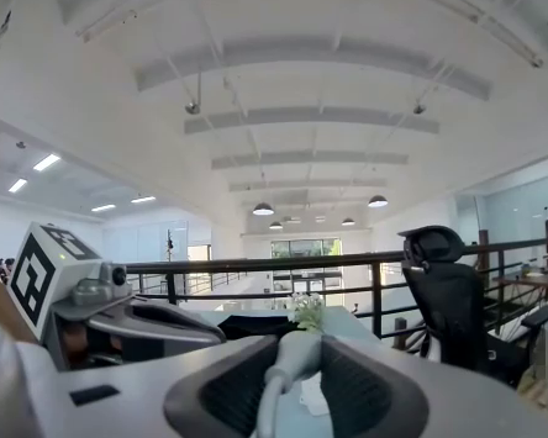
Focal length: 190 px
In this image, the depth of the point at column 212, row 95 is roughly 297.6 cm.
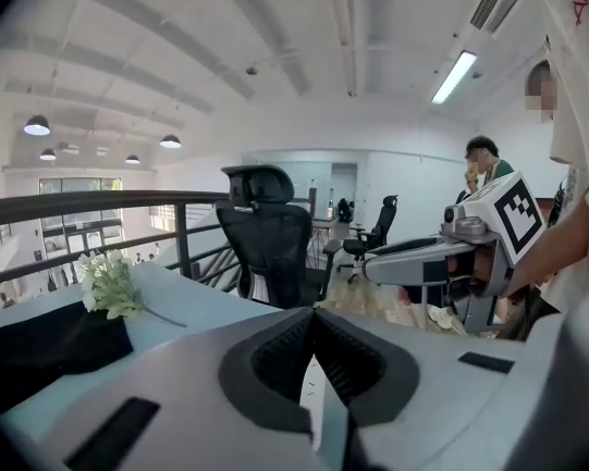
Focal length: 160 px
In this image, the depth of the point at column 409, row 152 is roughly 263.4 cm.
